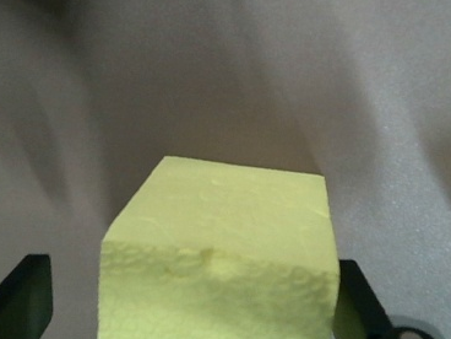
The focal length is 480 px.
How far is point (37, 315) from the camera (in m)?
0.140
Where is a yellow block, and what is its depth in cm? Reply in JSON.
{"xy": [219, 283], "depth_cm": 11.4}
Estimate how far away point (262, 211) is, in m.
0.138
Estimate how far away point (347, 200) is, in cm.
17.1
